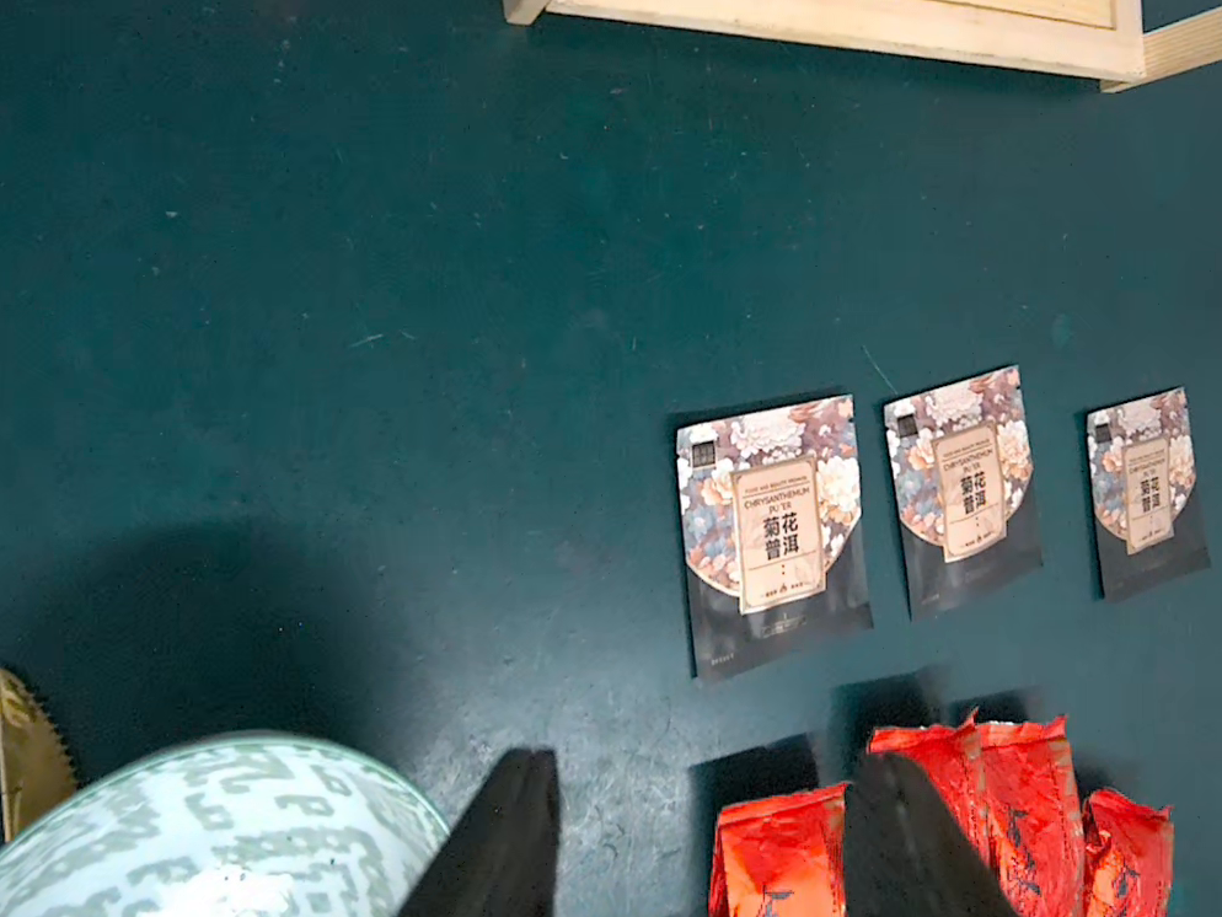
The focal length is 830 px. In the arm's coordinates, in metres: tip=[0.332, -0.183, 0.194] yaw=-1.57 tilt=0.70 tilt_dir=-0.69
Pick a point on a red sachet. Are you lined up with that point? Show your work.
Red sachet: at (776, 894)
Where the gripper would land if lowered vertically: (429, 541)
Error right in the picture ≈ 0.113 m
Error up in the picture ≈ -0.120 m
Picture right, in the arm's axes = (cos(yaw), sin(yaw)) = (cos(-1.57), sin(-1.57)) = (0.001, -1.000)
Picture up, in the arm's axes = (-sin(yaw), cos(yaw)) = (1.000, 0.001)
Move = error right * picture right + error up * picture up = 0.113 * (0.001, -1.000) + (-0.120) * (1.000, 0.001) = (-0.120, -0.113) m
New position = tip + move = (0.332, -0.183) + (-0.120, -0.113) = (0.212, -0.296) m
Length of the move = sqrt((-0.120)^2 + (-0.113)^2) = 0.165 m
Lined up (within 0.02 m)? 0.165 >= 0.02, so no
